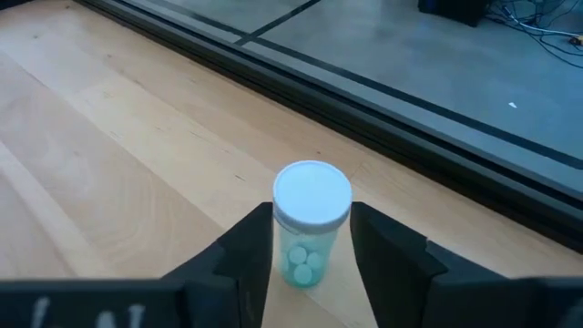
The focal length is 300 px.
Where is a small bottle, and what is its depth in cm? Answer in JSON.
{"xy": [312, 190], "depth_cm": 9.8}
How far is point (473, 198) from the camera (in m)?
0.168
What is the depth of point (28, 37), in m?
0.293
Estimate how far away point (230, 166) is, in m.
0.184
